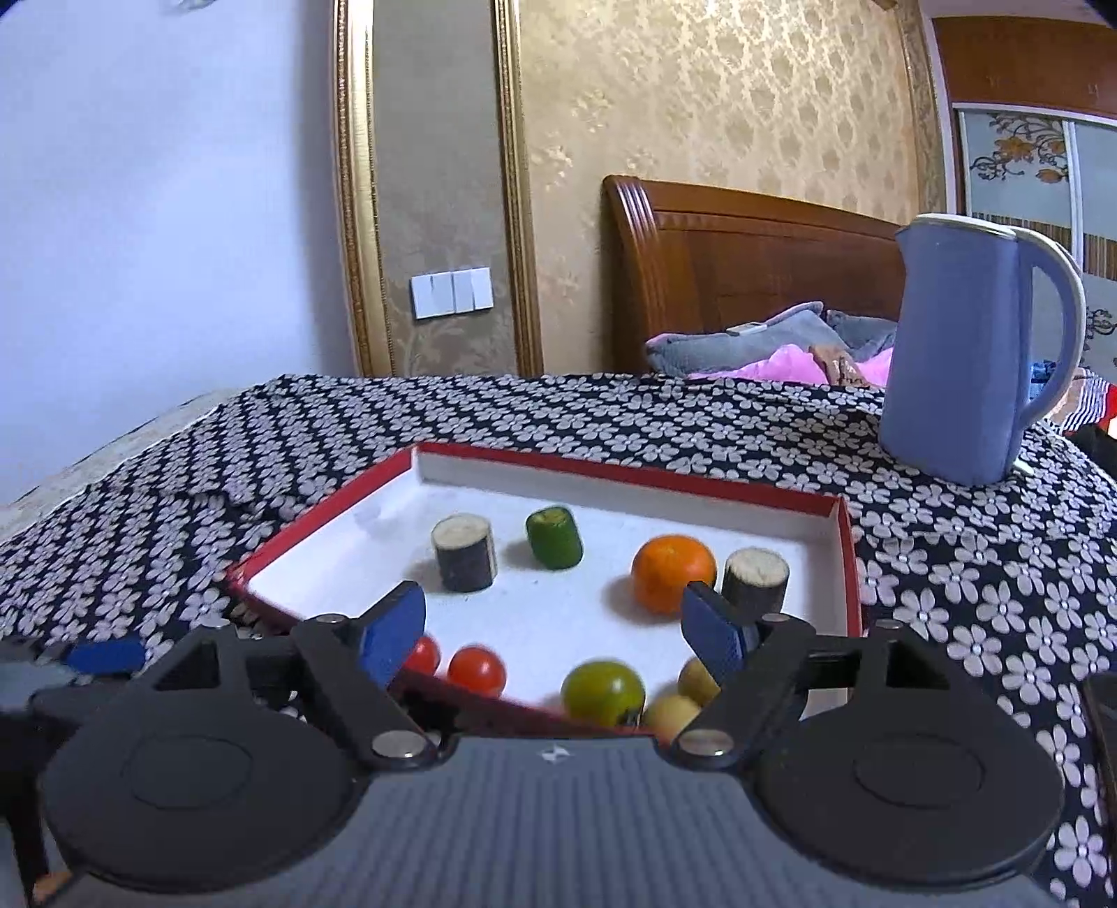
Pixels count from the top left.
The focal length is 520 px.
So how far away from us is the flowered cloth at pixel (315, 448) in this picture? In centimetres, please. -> I'd estimate 51.9 cm.
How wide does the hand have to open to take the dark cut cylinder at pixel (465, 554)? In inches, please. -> My estimate is 1.3 in.
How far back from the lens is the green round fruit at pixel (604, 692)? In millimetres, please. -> Its depth is about 185 mm.
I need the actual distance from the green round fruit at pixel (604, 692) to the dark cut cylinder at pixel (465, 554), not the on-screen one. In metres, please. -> About 0.118 m, straight-line.
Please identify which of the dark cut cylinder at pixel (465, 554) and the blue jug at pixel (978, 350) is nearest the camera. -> Looks like the dark cut cylinder.
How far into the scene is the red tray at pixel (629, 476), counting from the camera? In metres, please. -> I'd say 0.339 m.
